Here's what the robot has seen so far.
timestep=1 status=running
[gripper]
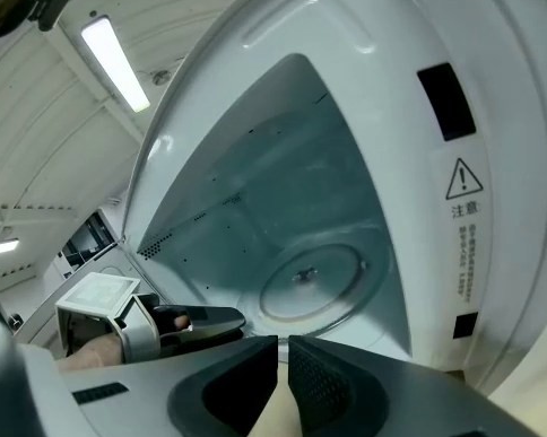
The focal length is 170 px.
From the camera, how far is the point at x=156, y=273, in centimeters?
21.7 centimetres
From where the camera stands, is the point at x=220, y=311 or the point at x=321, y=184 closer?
The point at x=220, y=311
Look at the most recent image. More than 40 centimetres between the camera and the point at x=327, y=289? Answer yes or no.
No
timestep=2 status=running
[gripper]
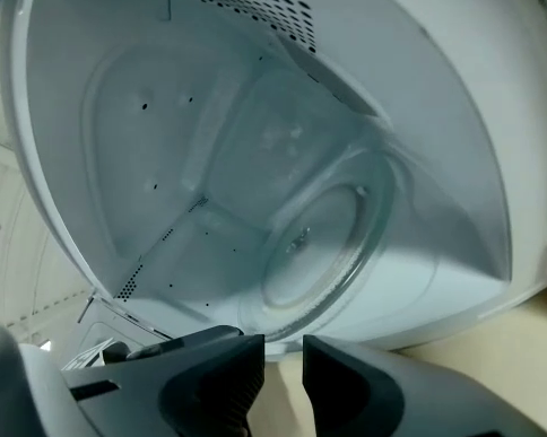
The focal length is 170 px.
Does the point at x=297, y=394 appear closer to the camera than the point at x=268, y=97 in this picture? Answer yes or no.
Yes
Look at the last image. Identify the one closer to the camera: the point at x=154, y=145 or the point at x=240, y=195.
The point at x=154, y=145
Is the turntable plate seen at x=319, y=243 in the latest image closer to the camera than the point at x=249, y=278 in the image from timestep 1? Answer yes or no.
Yes
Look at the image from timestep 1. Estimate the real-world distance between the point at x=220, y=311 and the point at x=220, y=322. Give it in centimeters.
1.3 centimetres
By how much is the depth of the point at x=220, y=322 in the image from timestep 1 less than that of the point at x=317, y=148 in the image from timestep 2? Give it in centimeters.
10.3 centimetres
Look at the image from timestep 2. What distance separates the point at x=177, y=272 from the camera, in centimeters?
24.4 centimetres
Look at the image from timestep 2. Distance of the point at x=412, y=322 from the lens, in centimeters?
5.1 centimetres
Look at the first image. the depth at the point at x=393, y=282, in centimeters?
14.4 centimetres
